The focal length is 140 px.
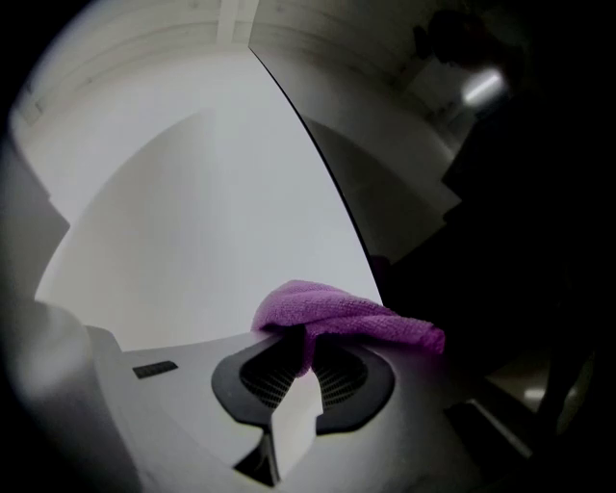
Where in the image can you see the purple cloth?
(337, 314)

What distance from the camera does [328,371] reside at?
0.259 ft

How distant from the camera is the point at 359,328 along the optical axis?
0.080 meters

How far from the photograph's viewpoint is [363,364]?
0.056 meters
